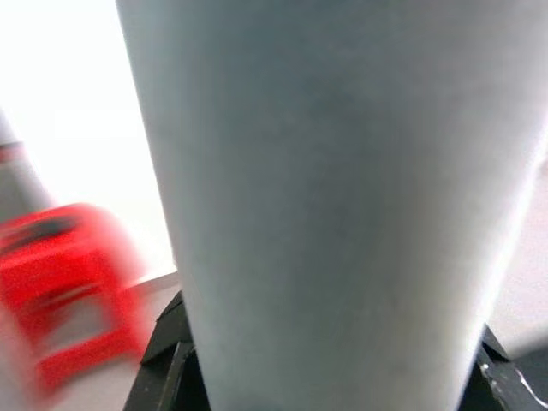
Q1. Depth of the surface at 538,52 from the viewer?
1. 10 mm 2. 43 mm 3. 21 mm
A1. 2. 43 mm

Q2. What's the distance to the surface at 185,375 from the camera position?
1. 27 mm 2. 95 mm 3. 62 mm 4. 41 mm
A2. 3. 62 mm

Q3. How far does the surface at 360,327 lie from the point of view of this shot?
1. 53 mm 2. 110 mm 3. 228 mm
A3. 1. 53 mm

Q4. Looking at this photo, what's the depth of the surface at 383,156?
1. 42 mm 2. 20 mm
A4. 1. 42 mm

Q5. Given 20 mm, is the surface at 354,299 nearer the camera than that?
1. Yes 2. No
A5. 2. No

